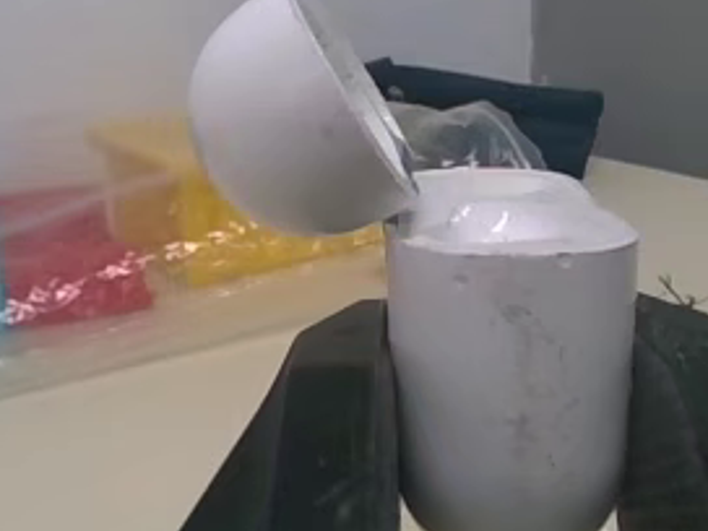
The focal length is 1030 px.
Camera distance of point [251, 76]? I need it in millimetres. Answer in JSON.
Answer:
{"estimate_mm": 76}
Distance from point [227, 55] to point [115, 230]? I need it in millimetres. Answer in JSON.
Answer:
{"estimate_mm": 464}
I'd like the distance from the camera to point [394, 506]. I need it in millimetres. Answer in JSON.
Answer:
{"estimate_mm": 69}
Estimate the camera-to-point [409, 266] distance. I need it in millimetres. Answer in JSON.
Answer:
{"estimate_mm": 80}
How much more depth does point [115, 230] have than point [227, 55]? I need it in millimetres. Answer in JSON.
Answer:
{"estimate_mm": 450}
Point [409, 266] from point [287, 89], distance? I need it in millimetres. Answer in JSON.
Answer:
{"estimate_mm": 17}
